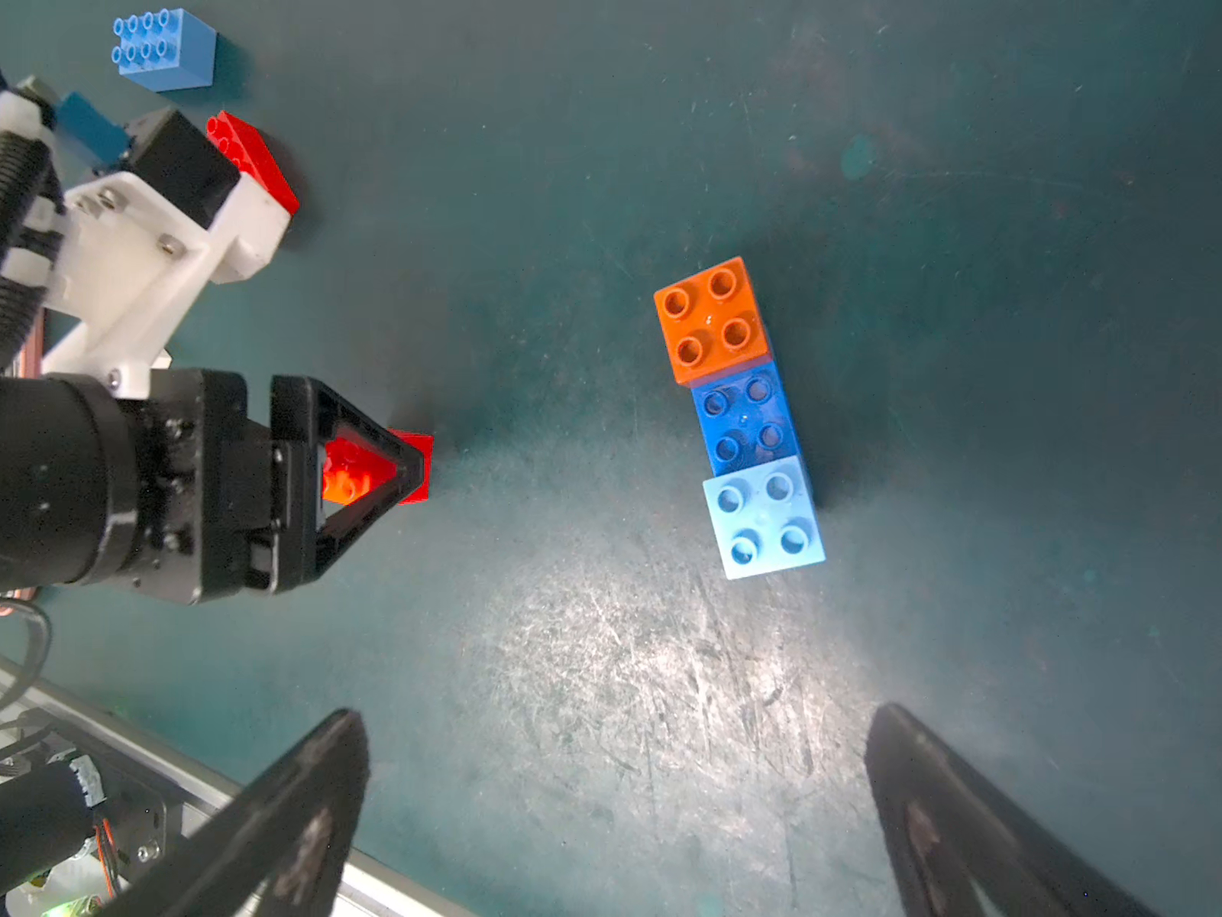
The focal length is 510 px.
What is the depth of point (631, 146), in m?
0.226
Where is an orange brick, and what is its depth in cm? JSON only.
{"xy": [712, 329], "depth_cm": 17.4}
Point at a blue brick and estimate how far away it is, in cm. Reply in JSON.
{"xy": [163, 52], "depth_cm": 31.6}
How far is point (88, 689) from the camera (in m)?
0.393
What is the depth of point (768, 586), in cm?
20.5
